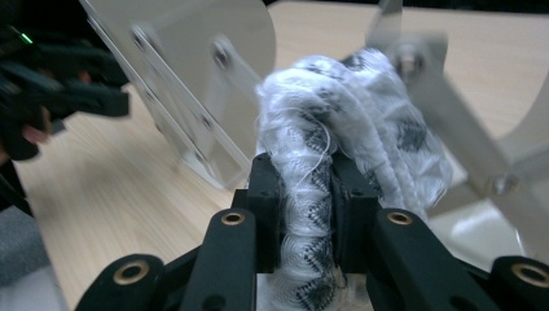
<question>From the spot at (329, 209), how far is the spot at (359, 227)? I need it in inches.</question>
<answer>Roughly 0.4 inches</answer>
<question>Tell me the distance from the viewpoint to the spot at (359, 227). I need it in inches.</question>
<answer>Roughly 2.9 inches</answer>
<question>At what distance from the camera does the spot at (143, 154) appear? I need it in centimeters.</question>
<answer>Roughly 33.5 centimeters</answer>
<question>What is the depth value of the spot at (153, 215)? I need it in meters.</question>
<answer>Roughly 0.263 meters</answer>
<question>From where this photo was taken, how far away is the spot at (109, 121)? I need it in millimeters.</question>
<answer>Roughly 410 millimeters</answer>
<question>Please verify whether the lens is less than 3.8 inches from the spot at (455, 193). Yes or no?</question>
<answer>No</answer>
